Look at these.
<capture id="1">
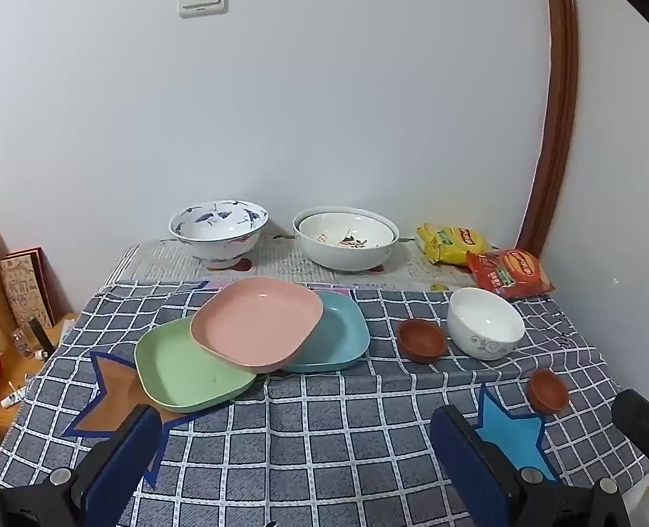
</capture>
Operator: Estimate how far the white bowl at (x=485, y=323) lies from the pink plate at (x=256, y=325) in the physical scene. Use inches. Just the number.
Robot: 13.2
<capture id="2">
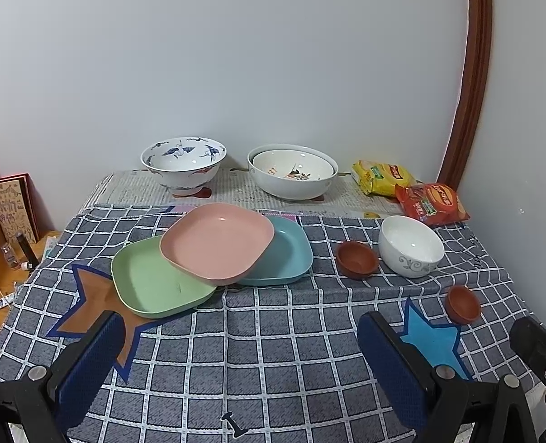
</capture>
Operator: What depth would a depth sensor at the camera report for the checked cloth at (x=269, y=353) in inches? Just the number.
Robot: 11.8
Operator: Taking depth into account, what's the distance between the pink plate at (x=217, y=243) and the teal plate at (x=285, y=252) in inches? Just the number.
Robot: 4.4
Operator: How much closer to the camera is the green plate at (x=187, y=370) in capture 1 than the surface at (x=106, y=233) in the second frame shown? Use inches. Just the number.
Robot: 3.0
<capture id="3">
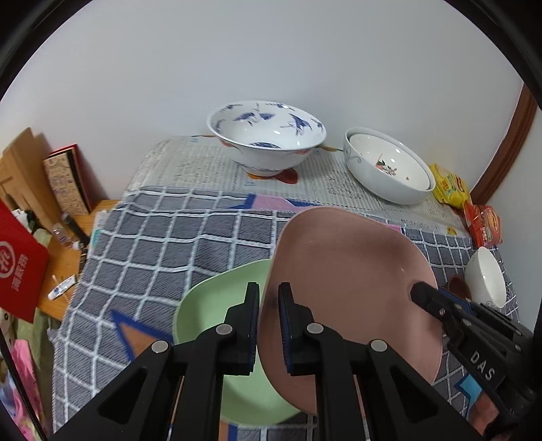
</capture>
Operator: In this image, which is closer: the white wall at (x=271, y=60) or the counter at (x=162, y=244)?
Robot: counter
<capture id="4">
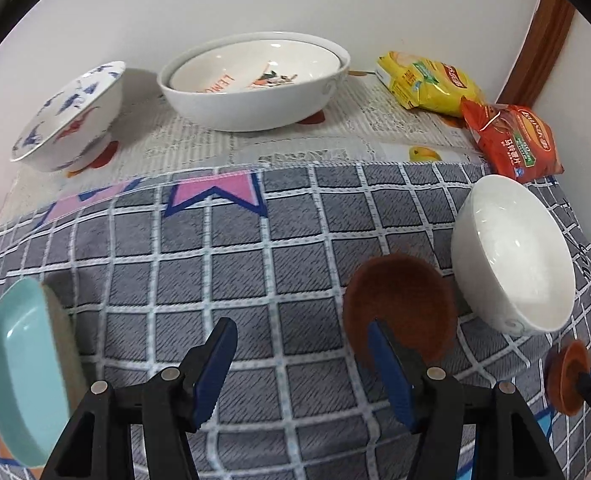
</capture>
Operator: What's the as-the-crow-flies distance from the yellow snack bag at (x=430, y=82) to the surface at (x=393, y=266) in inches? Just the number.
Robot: 10.0
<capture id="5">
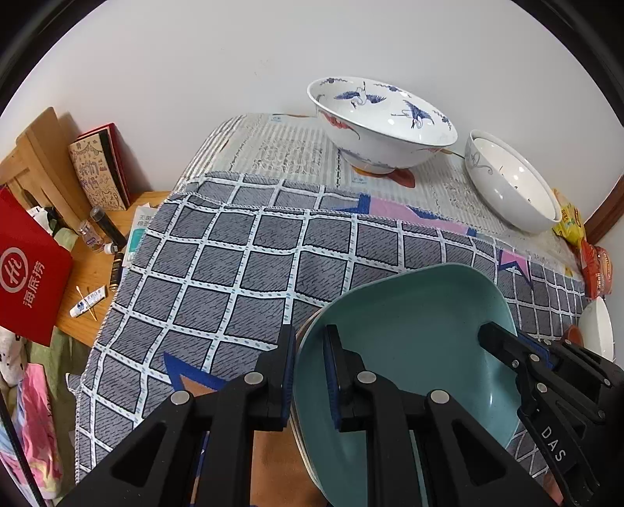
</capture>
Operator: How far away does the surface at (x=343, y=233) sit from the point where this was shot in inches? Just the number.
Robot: 7.7
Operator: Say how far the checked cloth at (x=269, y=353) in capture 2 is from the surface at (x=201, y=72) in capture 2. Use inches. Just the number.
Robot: 22.2
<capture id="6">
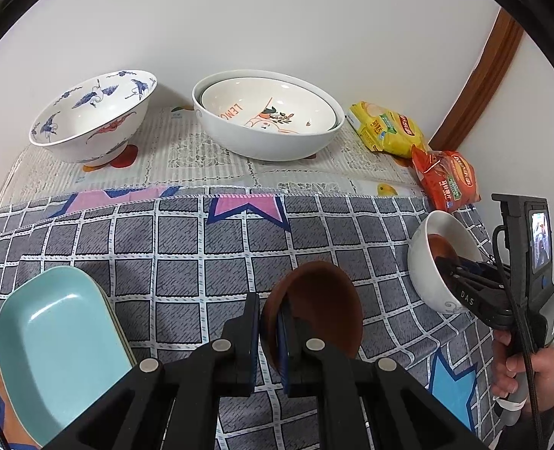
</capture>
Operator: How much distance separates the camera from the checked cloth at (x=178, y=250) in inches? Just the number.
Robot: 7.6
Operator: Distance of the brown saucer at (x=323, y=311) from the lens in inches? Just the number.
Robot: 5.0
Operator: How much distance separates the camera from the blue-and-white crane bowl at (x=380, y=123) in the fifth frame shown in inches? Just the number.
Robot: 11.2
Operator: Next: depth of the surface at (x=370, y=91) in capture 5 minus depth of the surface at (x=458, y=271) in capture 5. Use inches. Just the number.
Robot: 5.2
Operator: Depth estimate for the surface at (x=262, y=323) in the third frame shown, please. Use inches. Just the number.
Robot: 4.4
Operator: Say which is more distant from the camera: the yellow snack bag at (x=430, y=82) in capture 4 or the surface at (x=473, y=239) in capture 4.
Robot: yellow snack bag at (x=430, y=82) in capture 4
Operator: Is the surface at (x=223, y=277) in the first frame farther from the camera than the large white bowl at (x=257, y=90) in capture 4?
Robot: Yes.
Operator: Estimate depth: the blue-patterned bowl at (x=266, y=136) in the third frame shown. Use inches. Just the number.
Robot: 13.9
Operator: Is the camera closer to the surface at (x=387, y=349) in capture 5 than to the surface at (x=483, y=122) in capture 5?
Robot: Yes.
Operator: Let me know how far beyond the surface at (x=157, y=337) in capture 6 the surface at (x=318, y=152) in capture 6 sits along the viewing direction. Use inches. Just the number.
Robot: 6.9
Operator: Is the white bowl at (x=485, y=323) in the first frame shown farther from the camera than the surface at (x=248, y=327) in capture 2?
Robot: Yes.
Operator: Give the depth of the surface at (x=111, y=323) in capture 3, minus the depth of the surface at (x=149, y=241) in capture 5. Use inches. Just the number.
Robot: -1.6
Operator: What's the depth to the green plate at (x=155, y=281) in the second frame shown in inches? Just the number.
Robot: 14.2
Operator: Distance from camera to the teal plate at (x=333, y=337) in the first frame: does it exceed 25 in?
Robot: No.
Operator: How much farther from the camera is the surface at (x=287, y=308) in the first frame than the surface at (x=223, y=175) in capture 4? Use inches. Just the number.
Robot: 8.0
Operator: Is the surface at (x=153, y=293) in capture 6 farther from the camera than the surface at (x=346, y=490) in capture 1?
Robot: No.
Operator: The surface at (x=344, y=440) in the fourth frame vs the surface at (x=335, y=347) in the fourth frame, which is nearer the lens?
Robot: surface at (x=344, y=440) in the fourth frame
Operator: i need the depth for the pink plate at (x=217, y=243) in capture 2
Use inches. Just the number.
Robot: 15.6
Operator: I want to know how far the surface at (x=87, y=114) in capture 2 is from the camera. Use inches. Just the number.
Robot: 21.0
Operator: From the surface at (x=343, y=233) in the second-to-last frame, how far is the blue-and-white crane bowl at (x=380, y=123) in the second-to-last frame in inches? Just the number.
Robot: 8.4
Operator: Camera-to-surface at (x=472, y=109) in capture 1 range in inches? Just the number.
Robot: 23.9
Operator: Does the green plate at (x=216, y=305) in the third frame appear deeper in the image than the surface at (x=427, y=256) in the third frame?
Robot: No.
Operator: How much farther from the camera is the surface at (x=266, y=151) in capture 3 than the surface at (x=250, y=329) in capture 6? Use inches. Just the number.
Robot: 6.0
